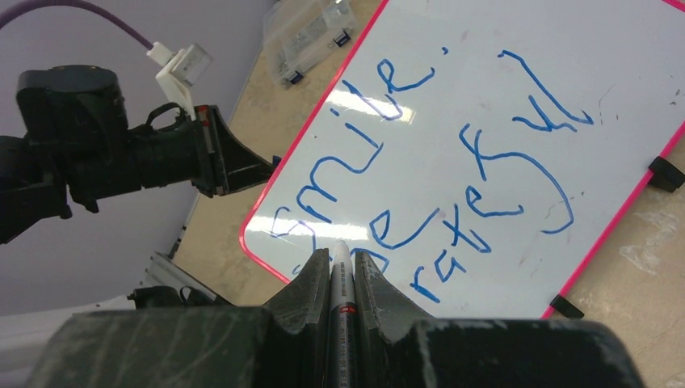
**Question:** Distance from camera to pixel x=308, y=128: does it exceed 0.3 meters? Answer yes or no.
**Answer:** Yes.

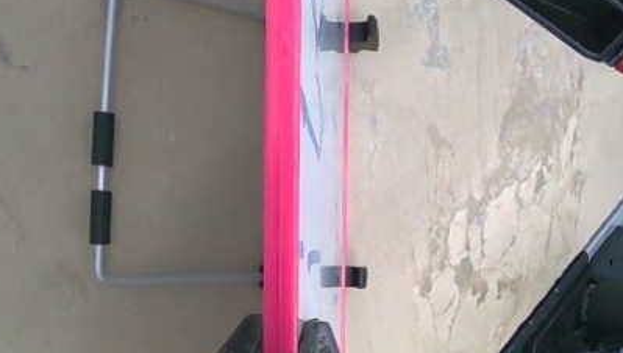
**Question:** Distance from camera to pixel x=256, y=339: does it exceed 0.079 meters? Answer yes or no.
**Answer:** Yes.

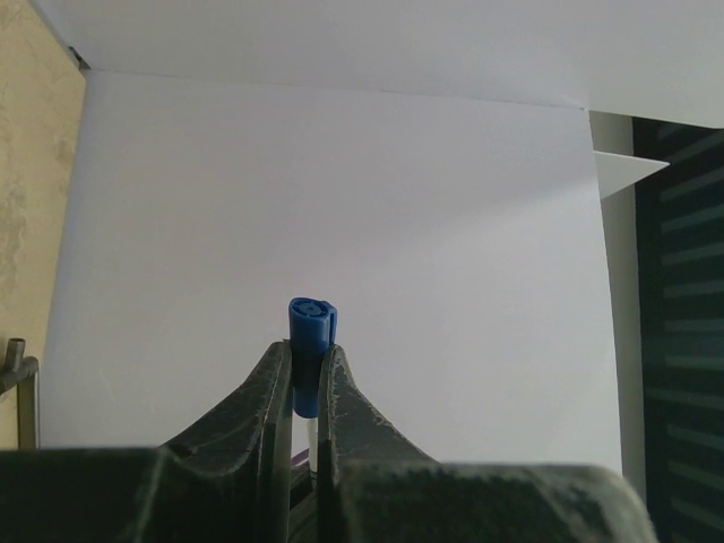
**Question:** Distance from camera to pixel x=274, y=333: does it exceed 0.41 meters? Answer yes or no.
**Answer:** Yes.

